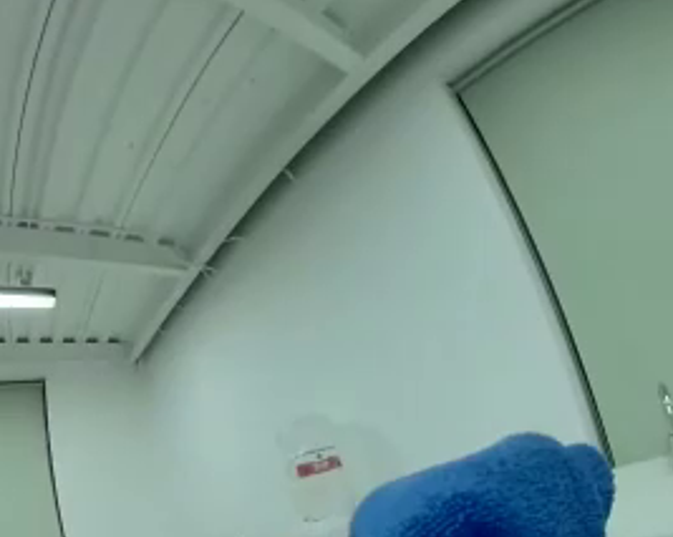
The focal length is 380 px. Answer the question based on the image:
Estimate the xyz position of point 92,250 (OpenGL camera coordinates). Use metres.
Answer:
(-1.704, 0.191, -2.555)

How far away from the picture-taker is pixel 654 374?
0.919 metres

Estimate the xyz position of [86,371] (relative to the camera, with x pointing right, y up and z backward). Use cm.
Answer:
(-273.7, -96.9, -374.4)

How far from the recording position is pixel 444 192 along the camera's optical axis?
5.028 feet

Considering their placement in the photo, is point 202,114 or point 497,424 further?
point 202,114

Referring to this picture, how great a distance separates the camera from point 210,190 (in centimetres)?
253.0

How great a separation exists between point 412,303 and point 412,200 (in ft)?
1.468

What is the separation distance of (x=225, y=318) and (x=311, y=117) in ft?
5.016

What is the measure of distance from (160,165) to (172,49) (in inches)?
29.37

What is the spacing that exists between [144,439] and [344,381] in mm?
3116

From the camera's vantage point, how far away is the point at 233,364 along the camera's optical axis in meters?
2.609

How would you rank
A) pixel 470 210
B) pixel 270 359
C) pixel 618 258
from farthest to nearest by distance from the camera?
pixel 270 359
pixel 470 210
pixel 618 258

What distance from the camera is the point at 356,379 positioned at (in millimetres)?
1715

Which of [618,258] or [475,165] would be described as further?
[475,165]

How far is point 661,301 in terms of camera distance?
37.52 inches

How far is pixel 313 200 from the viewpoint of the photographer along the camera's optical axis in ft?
7.043

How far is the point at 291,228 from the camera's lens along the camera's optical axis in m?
2.266

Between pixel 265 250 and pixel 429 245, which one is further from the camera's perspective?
pixel 265 250

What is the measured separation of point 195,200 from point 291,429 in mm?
1707

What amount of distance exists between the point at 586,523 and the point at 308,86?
2.147 metres

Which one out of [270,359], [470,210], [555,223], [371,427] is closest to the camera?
[555,223]

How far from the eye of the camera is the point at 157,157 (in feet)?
7.187

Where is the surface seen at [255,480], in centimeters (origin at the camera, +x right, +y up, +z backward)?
(-57.8, -136.5, -225.3)
